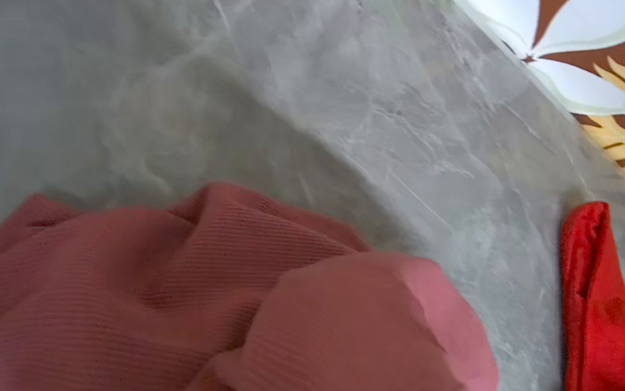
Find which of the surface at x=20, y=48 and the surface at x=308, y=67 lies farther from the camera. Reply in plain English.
The surface at x=308, y=67 is deeper.
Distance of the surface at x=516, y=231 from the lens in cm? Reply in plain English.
I'd say 31.8 cm.
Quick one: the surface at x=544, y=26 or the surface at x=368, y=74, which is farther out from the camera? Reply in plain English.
The surface at x=544, y=26 is further away.
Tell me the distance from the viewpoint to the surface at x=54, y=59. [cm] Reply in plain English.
Somewhere near 19.3 cm.
